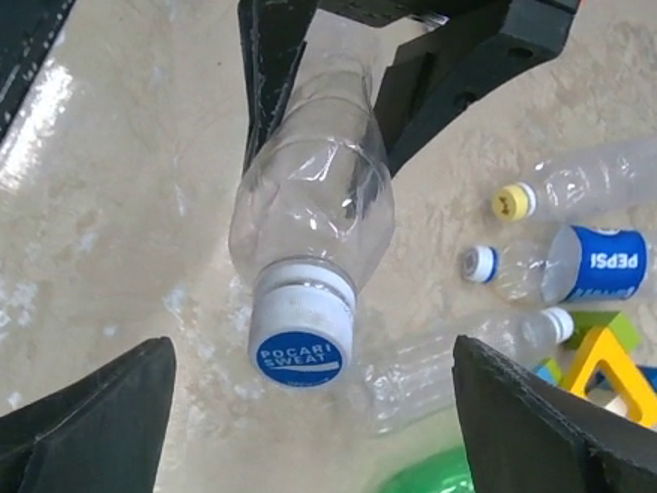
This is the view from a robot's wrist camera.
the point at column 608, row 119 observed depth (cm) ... 61
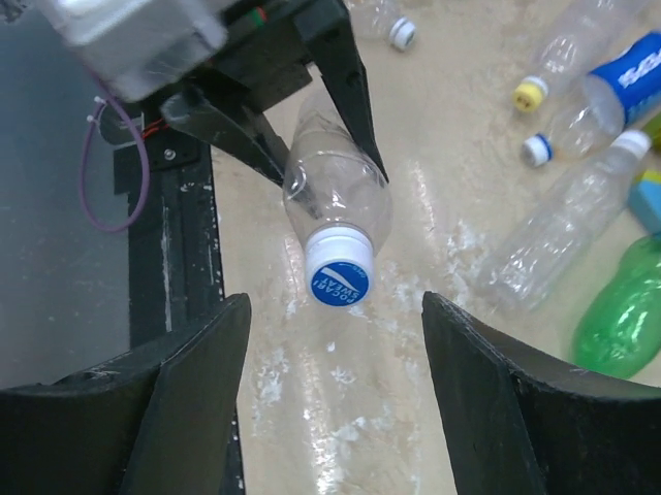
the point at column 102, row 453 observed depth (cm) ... 6
